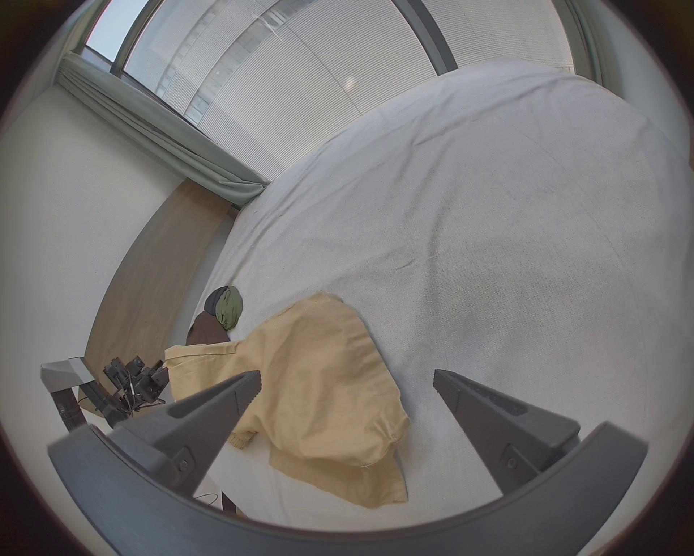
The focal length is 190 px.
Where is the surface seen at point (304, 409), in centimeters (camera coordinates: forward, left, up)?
(16.5, 4.3, -13.4)

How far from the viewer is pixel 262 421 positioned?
0.170 metres

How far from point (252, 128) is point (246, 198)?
1.524 ft

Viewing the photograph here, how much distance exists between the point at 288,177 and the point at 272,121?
474 mm

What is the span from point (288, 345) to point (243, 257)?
565 mm

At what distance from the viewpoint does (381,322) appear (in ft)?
0.731

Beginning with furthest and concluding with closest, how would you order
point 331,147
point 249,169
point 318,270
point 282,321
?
point 249,169
point 331,147
point 318,270
point 282,321

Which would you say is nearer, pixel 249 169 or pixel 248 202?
pixel 249 169

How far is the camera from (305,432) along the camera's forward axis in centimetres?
14.7

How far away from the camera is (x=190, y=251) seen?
898mm

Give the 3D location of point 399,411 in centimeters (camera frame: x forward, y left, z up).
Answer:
(12.8, -4.3, -10.7)

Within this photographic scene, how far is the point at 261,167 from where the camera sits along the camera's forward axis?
45.06 inches

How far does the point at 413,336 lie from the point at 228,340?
493mm

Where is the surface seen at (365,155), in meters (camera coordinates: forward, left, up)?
(0.471, -0.054, 0.344)

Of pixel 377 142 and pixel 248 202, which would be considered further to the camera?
pixel 248 202

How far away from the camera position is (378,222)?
30.9 cm

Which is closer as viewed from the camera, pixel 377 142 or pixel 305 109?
pixel 377 142

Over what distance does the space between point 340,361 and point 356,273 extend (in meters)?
0.137

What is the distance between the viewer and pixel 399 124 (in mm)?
463

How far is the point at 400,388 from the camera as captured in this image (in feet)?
0.568

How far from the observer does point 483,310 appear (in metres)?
0.158

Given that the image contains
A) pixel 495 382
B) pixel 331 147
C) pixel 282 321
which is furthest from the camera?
pixel 331 147

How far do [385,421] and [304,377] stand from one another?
9.9 centimetres
